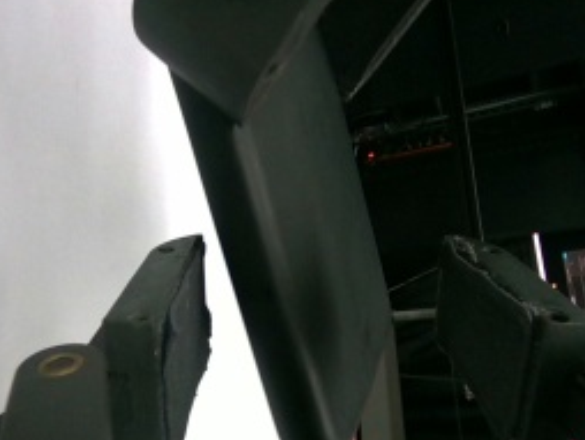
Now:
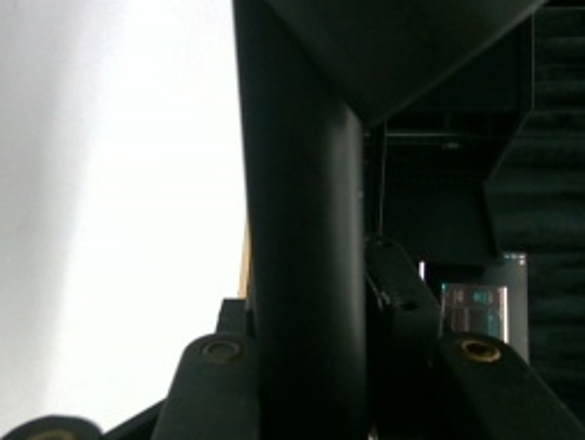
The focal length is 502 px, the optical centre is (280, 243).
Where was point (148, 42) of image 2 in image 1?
hidden
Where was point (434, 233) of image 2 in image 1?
[542, 202]
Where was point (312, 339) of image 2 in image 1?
moved
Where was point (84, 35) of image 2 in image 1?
[139, 97]
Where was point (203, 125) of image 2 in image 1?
hidden
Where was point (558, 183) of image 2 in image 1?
out of view
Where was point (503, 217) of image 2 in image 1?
out of view
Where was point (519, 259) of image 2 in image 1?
out of view
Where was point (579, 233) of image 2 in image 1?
out of view
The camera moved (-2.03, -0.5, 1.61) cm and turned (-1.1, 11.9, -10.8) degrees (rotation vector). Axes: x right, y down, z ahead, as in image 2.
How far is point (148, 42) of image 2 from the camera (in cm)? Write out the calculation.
Same point in image 1: hidden, so can't triangulate
Depth ≈ 26.9 cm
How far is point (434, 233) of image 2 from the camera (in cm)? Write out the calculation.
Same point in image 1: (542, 202)
Lens distortion: small
Without the rotation = (542, 202) rotated by (1.1, -11.9, 10.8) degrees = (425, 233)
Parallax in x = 425 - 434 = -9 px, too small to triangulate
Depth ≈ 180.2 cm
